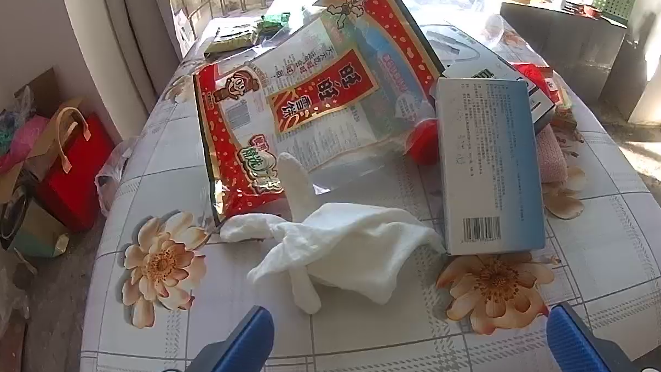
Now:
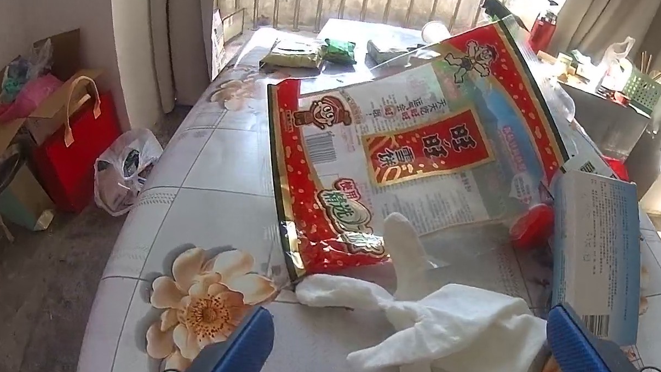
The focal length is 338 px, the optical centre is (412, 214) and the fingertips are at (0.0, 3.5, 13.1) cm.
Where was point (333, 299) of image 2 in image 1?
[243, 233]
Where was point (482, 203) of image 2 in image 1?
[370, 129]
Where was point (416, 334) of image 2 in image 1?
[283, 247]
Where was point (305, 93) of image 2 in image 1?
[222, 74]
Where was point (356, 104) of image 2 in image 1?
[262, 71]
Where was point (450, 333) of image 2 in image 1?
[310, 243]
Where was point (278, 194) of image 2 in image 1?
[208, 161]
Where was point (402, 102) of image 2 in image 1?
[299, 58]
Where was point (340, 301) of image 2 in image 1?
[248, 234]
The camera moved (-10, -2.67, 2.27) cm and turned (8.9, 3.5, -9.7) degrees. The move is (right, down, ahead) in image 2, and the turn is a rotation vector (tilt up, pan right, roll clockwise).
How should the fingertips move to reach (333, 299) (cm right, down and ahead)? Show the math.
Match in image 1: (243, 233)
Lens distortion: too large to triangulate
Depth ≈ 20.6 cm
Right of the camera ≈ -5.0 cm
Down from the camera ≈ 5.4 cm
From the fingertips = (right, down, depth) − fingertips = (-5.0, 5.4, 20.6) − (0.0, 3.5, 13.1) = (-5.0, 1.9, 7.5) cm
Between the fingers? no
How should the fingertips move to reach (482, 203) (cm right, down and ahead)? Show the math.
Match in image 1: (370, 129)
Lens distortion: small
With the camera's turn undone = (370, 129) rotated by (-8.9, -3.5, 9.7) degrees = (361, 175)
Parallax in x = 361 − 482 = -121 px
Pixels from centre = 361 − 412 = -51 px
Depth = (focal length × move right − pixels from centre × move ahead) ÷ parallax = (338 × (-10) − (-51) × 2.27) ÷ (-121) = (-3380 − (-115.77)) ÷ (-121) = -3264.23 ÷ (-121) = 27.0 cm
Right of the camera = (x − centre x) × depth ÷ focal length = (482 − 412) × 27.0 ÷ 338 = 5.6 cm
Down from the camera = (y − centre y) × depth ÷ focal length = (203 − 214) × 27.0 ÷ 338 = -0.9 cm
From the fingertips = (right, down, depth) − fingertips = (5.6, -0.9, 27.0) − (0.0, 3.5, 13.1) = (5.6, -4.4, 13.9) cm
Between the fingers? no
